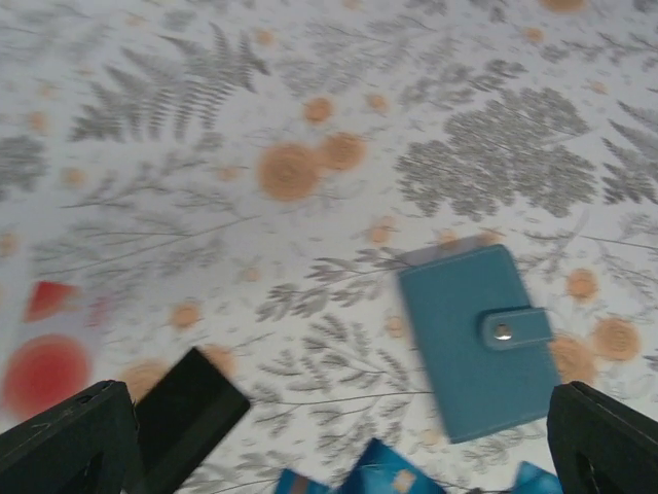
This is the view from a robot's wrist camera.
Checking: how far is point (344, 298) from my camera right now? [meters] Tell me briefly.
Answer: 0.289 meters from the camera.
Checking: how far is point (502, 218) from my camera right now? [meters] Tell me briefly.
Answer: 0.306 meters from the camera.
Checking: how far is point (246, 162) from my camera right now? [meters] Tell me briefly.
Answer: 0.320 meters from the camera.
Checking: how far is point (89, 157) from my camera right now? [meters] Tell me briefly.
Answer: 0.321 meters from the camera.
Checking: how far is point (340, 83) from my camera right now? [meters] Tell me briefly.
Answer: 0.341 meters from the camera.
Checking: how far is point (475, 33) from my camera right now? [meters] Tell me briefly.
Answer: 0.357 meters from the camera.
